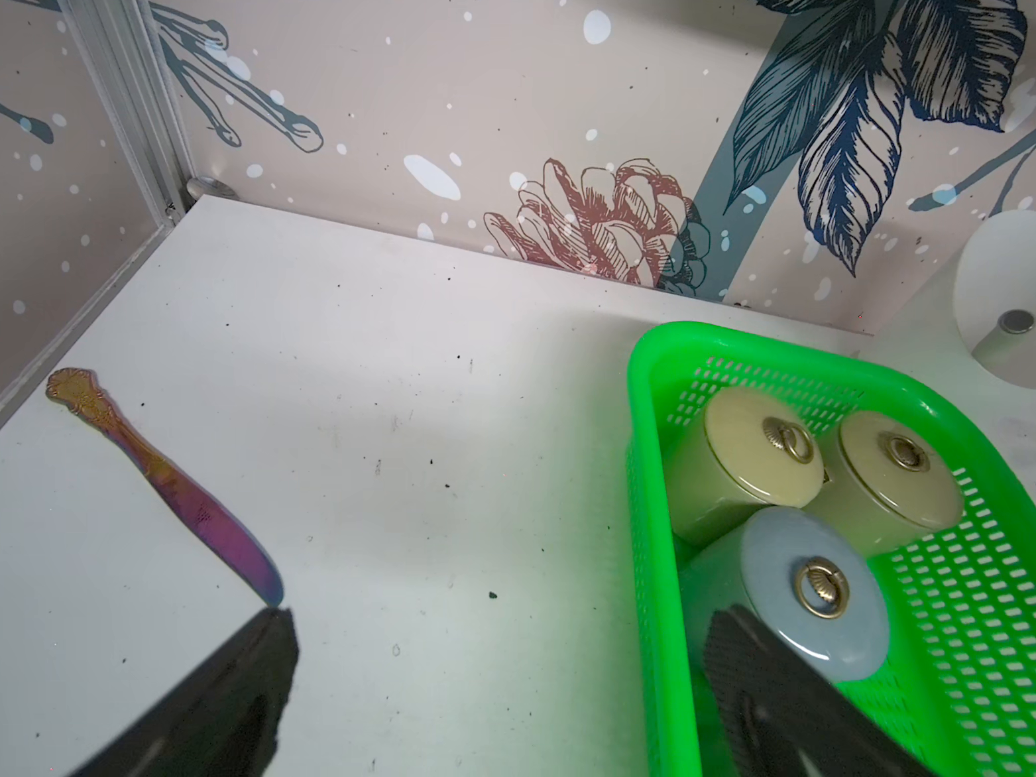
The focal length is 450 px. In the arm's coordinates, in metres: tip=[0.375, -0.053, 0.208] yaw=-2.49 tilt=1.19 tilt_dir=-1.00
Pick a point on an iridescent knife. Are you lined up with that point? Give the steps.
Iridescent knife: pixel (164, 478)
Where the gripper would land, going straight down: (433, 717)
Offset right in the image ≈ -0.184 m
Offset up in the image ≈ 0.114 m
Image right, in the arm's axes = (cos(yaw), sin(yaw)) = (cos(-2.49), sin(-2.49)) = (-0.795, -0.606)
Image up, in the arm's axes = (-sin(yaw), cos(yaw)) = (0.606, -0.795)
Move = offset right × image right + offset up × image up = -0.184 × (-0.795, -0.606) + 0.114 × (0.606, -0.795) = (0.215, 0.021) m
Goal = tip + move = (0.375, -0.053) + (0.215, 0.021) = (0.590, -0.032) m
Length of the move = √(0.215² + 0.021²) = 0.216 m
Lined up (within 0.02 m)? 0.216 ≥ 0.02, so no
